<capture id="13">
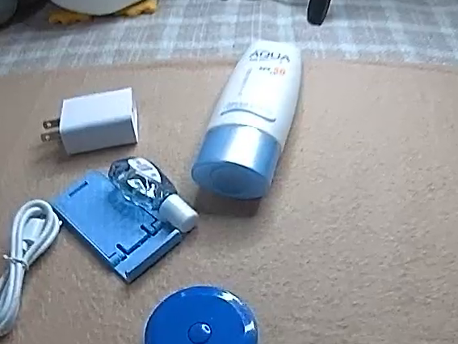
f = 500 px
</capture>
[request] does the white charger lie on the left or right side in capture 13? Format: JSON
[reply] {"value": "left"}
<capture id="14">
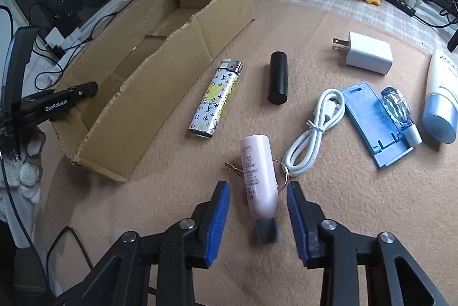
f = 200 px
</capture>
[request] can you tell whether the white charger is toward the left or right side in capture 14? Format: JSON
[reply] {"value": "right"}
